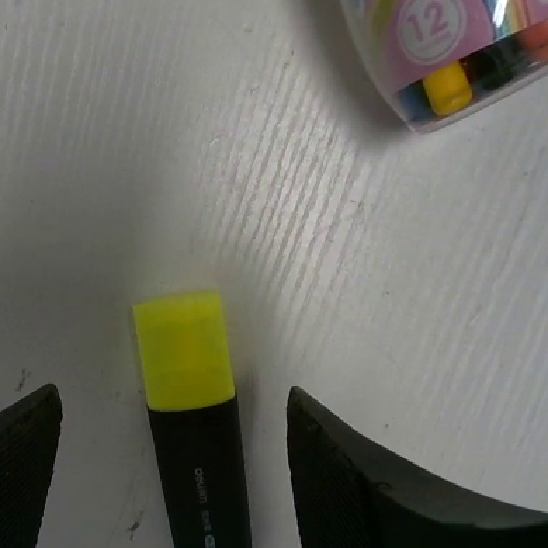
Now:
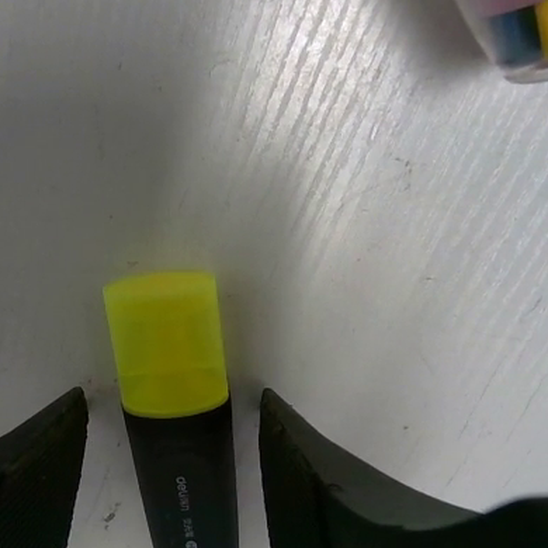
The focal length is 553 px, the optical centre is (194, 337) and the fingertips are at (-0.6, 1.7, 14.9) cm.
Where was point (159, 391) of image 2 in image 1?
[177, 387]
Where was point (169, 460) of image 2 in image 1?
[187, 451]
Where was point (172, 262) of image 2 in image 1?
[184, 286]
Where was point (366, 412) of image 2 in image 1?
[351, 411]
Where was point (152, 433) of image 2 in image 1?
[173, 426]
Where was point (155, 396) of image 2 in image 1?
[174, 392]
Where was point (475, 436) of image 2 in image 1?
[447, 431]
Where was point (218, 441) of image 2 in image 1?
[228, 433]
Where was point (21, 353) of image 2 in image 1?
[62, 370]
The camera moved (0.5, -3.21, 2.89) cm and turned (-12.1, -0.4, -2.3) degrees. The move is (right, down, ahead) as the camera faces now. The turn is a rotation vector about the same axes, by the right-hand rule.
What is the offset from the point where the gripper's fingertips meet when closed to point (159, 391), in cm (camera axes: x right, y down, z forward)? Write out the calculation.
Match in image 1: (177, 387)
Lens distortion: small
Corrected for the turn = (177, 387) rotated by (12.1, 0.4, 2.3) degrees = (181, 269)
Disparity in y = 269 - 391 = -122 px
Pixels from centre = 269 - 337 = -68 px
Depth = (focal length × move down - pixels from centre × move ahead) / disparity = (553 × (-3.21) - (-68) × 2.89) / (-122) = (-1775.13 - (-196.52)) / (-122) = -1578.61 / (-122) = 12.9 cm
Right of the camera = (x - centre x) × depth / focal length = (159 - 194) × 12.9 / 553 = -0.8 cm
Down from the camera = (y - centre y) × depth / focal length = (391 - 337) × 12.9 / 553 = 1.3 cm
From the fingertips = (right, down, depth) - fingertips = (-0.8, 1.3, 12.9) - (-0.6, 1.7, 14.9) = (-0.2, -0.4, -2.0) cm
Would closing now pinch that exact spot? maybe
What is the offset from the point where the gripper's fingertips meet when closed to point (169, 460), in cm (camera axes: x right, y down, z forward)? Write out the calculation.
Match in image 1: (187, 451)
Lens distortion: small
Corrected for the turn = (187, 451) rotated by (12.1, 0.4, 2.3) degrees = (189, 332)
Disparity in y = 332 - 460 = -128 px
Pixels from centre = 332 - 337 = -5 px
Depth = (focal length × move down - pixels from centre × move ahead) / disparity = (553 × (-3.21) - (-5) × 2.89) / (-128) = (-1775.13 - (-14.45)) / (-128) = -1760.68 / (-128) = 13.8 cm
Right of the camera = (x - centre x) × depth / focal length = (169 - 194) × 13.8 / 553 = -0.6 cm
Down from the camera = (y - centre y) × depth / focal length = (460 - 337) × 13.8 / 553 = 3.1 cm
From the fingertips = (right, down, depth) - fingertips = (-0.6, 3.1, 13.8) - (-0.6, 1.7, 14.9) = (0.0, 1.4, -1.1) cm
Would closing now pinch that exact spot? yes
